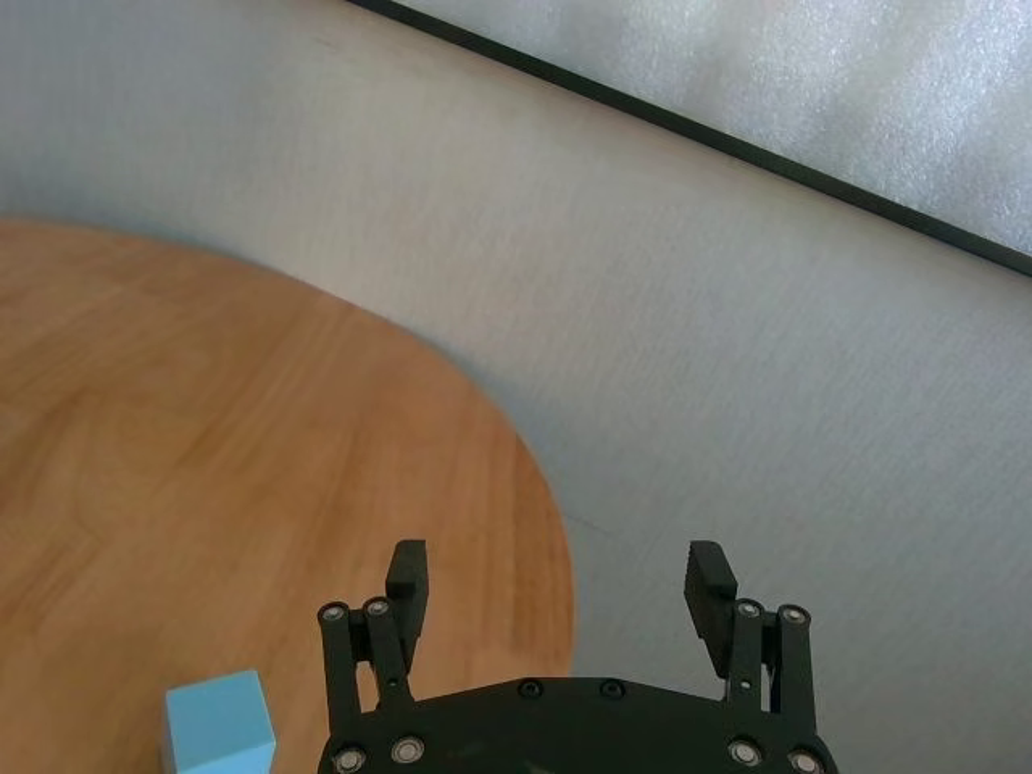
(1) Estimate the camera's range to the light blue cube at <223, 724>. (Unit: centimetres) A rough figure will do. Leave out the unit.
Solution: 21
